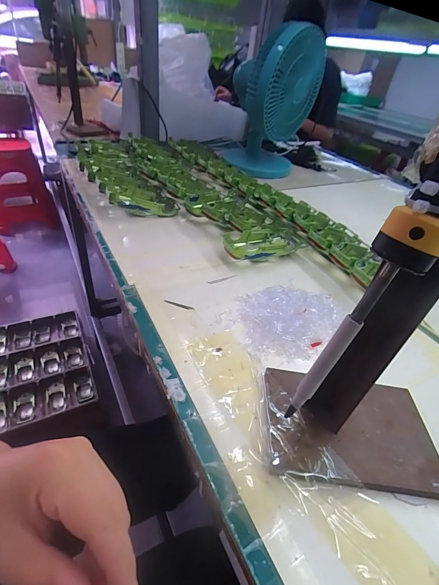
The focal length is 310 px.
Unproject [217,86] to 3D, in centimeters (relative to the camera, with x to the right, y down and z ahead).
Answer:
(-1.0, -89.3, 133.4)

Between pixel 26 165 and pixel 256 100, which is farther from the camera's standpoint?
pixel 26 165

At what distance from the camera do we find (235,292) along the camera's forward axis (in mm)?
427

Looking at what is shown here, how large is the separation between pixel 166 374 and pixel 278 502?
149 millimetres

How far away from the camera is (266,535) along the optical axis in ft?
0.719

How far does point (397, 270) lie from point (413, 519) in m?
0.216

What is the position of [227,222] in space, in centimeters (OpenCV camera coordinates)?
(1.3, -12.2, 53.4)

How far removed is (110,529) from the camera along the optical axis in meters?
0.141

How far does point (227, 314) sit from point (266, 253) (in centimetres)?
13.6

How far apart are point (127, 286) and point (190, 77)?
2.696 ft

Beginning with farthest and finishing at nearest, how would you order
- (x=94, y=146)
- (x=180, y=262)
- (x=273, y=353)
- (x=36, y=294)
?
(x=36, y=294), (x=94, y=146), (x=180, y=262), (x=273, y=353)

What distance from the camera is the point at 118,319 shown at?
4.680ft

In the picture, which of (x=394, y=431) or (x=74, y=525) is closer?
(x=74, y=525)

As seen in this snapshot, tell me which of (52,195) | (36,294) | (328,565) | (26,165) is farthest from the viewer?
(52,195)

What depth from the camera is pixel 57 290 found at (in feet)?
5.434

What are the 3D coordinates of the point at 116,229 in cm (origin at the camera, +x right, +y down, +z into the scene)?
(-18.2, -11.2, 54.4)

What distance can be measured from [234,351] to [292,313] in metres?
0.094

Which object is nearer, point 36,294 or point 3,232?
point 36,294

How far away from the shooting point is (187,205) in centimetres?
57.2

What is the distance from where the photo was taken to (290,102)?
72.5cm

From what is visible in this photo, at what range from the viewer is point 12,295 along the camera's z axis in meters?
1.575

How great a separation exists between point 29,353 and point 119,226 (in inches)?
31.28

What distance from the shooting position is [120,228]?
54.6 cm
